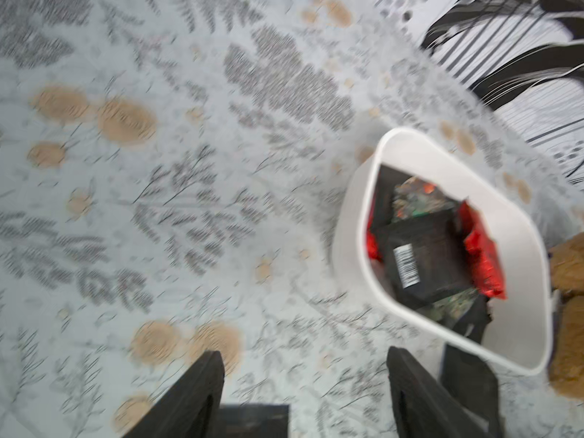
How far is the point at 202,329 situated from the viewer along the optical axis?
0.187 meters

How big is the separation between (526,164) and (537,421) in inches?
14.85

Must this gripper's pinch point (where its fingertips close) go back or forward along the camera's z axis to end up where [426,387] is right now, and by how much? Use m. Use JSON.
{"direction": "back", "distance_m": 0.026}

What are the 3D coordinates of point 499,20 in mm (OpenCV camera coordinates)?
(296, -266, 343)

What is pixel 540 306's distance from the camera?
0.825ft

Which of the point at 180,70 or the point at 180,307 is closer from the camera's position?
the point at 180,307

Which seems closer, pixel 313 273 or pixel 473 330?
pixel 313 273

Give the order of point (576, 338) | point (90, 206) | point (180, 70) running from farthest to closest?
point (576, 338)
point (180, 70)
point (90, 206)

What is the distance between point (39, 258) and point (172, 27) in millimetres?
212

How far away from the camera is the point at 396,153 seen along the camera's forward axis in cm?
25.4

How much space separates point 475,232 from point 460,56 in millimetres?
329

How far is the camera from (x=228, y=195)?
0.715 ft

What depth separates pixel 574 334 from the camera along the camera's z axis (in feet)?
1.049

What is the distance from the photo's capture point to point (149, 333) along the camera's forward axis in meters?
0.175

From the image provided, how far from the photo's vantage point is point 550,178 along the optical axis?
46.1 cm

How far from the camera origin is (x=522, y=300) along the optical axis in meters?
0.267

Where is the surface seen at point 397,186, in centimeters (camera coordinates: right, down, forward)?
(10.9, -3.1, 25.1)

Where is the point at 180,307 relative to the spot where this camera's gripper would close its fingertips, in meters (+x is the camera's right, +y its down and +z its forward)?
(-0.085, 0.010, 0.090)

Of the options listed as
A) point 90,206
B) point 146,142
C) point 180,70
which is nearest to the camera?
point 90,206

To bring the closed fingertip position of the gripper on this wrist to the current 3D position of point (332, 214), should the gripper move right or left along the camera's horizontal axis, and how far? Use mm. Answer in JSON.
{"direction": "right", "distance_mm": 39}

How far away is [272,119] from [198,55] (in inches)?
3.45

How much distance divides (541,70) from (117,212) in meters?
0.590

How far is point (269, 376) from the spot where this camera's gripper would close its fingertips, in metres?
0.123

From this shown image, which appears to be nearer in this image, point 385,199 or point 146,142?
point 146,142

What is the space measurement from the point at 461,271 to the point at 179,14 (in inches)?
14.35

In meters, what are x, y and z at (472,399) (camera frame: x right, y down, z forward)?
(0.189, 0.177, 0.250)

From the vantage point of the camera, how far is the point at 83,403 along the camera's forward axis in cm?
15.4
